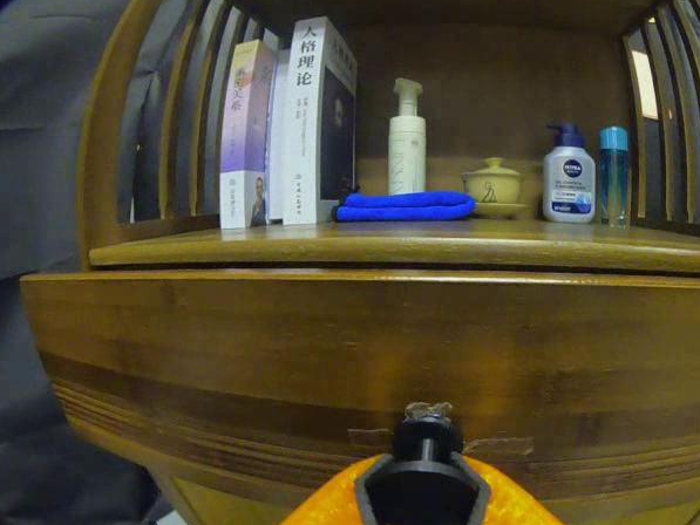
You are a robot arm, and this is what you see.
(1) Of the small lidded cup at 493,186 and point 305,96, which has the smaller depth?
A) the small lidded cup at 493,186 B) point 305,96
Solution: B
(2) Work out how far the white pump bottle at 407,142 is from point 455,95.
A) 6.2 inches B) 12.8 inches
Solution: A
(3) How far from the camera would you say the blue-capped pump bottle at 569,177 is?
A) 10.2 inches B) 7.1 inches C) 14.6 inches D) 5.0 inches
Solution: C
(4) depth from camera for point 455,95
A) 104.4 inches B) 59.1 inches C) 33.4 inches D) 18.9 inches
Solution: D
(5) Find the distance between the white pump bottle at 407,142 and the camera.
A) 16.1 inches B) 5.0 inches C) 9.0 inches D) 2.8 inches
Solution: A
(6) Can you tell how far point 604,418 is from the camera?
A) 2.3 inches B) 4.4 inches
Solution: B
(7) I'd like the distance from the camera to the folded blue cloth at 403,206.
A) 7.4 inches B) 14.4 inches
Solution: B
